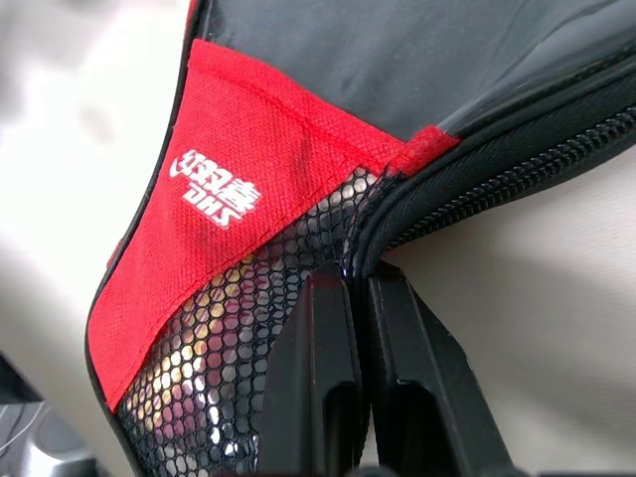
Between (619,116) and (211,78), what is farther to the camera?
(211,78)

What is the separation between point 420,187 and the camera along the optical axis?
7.6 centimetres

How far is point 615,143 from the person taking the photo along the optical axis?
0.076 meters

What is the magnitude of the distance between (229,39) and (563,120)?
0.385 feet

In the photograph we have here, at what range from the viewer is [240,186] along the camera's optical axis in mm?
112

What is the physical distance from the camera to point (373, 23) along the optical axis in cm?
11.4

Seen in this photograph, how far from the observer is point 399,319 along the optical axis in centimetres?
6.9

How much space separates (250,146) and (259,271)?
0.037 metres

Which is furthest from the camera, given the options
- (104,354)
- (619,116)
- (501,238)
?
(104,354)

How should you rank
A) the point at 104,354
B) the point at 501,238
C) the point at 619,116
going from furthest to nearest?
the point at 104,354, the point at 501,238, the point at 619,116

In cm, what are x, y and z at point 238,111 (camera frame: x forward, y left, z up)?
(12.0, 2.3, 3.9)

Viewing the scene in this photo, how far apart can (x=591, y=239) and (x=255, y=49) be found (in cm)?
11.8

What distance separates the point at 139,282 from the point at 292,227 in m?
0.062

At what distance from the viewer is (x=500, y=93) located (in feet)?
0.230

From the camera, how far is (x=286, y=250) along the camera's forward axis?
0.104 m

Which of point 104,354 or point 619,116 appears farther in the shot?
point 104,354

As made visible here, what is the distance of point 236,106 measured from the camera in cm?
12.2

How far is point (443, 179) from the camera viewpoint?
75mm

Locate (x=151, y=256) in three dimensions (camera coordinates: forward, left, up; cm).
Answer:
(12.9, 5.3, -0.6)

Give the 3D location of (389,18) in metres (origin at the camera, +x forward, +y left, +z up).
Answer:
(0.111, -0.022, 0.063)

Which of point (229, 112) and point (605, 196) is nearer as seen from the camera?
point (605, 196)
